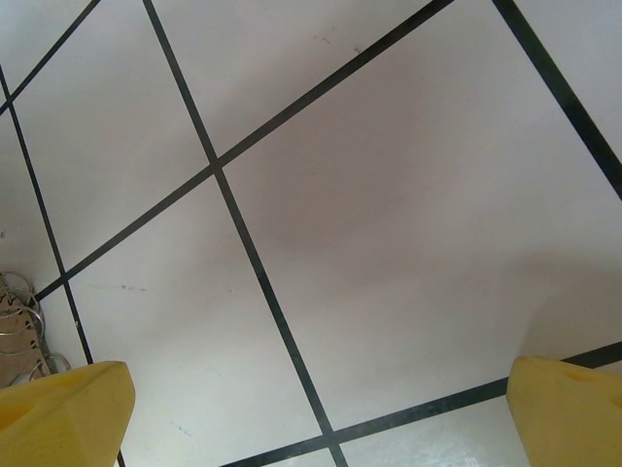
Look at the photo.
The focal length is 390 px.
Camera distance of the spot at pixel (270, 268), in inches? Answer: The camera is 5.1 inches from the spot at pixel (270, 268).
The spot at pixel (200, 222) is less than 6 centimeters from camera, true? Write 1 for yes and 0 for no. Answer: 0
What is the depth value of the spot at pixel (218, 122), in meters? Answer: Maybe 0.139 meters.
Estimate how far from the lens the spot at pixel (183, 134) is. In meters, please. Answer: It's about 0.146 meters away.
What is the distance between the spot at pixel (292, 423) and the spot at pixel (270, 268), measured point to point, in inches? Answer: Estimated: 2.0 inches.
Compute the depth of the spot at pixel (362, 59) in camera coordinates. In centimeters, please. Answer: That's 11.6 centimeters.
